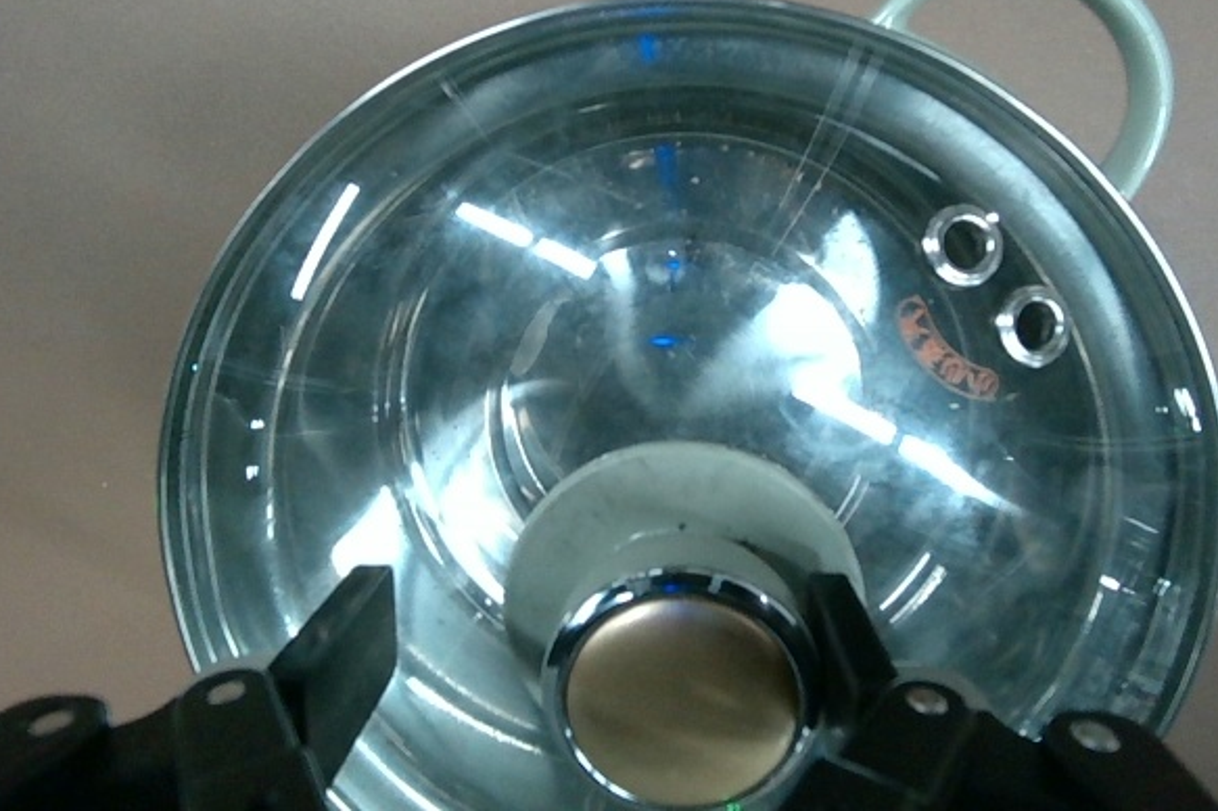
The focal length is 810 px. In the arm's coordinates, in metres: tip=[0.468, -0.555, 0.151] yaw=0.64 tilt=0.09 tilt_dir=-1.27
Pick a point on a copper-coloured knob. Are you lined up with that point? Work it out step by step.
Copper-coloured knob: at (684, 703)
Going straight down, the gripper lands at: (601, 624)
Offset right in the picture ≈ 0.017 m
Offset up in the picture ≈ 0.005 m (as if seen from straight overhead; perspective puts the point's pixel below the landing spot)
Picture right, in the arm's axes = (cos(yaw), sin(yaw)) = (cos(0.64), sin(0.64)) = (0.802, 0.597)
Picture up, in the arm's axes = (-sin(yaw), cos(yaw)) = (-0.597, 0.802)
Move = offset right × picture right + offset up × picture up = 0.017 × (0.802, 0.597) + 0.005 × (-0.597, 0.802) = (0.011, 0.014) m
New position = tip + move = (0.468, -0.555) + (0.011, 0.014) = (0.479, -0.541) m
Length of the move = √(0.011² + 0.014²) = 0.018 m
Lined up (within 0.02 m)? 0.018 < 0.02, so yes
